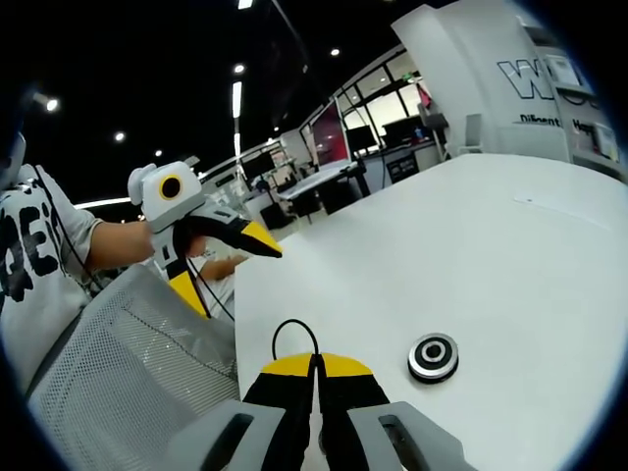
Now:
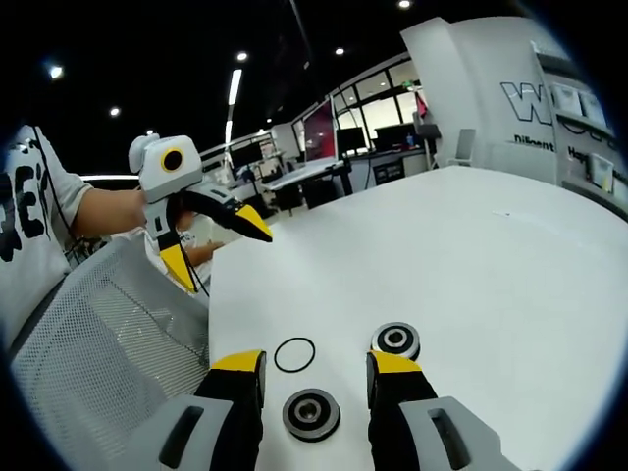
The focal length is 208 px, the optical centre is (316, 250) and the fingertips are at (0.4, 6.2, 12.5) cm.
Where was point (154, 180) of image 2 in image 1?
[156, 209]
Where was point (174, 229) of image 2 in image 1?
[182, 255]
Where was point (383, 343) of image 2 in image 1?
[421, 358]
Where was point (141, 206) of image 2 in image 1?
[148, 236]
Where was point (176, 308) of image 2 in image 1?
[199, 329]
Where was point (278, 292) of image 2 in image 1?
[303, 307]
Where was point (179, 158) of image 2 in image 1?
[177, 185]
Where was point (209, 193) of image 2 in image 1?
[213, 215]
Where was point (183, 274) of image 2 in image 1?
[194, 301]
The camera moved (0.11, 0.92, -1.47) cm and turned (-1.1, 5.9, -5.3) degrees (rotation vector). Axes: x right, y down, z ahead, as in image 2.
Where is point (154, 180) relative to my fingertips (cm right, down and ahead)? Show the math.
Same point in image 1: (156, 209)
Lens distortion: too large to triangulate
Depth by eye ~ 16.3 cm
Right of the camera ~ -17.2 cm
Down from the camera ~ -7.5 cm
From the fingertips = (right, down, depth) - fingertips = (-17.2, -7.5, 16.3) - (0.4, 6.2, 12.5) = (-17.6, -13.7, 3.8) cm
Would the fingertips close on that exact spot? no
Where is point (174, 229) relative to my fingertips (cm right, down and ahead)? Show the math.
Same point in image 1: (182, 255)
Lens distortion: too large to triangulate
Depth by eye ~ 17.2 cm
Right of the camera ~ -14.1 cm
Down from the camera ~ -2.1 cm
From the fingertips = (right, down, depth) - fingertips = (-14.1, -2.1, 17.2) - (0.4, 6.2, 12.5) = (-14.5, -8.3, 4.7) cm
Would the fingertips close on that exact spot? no
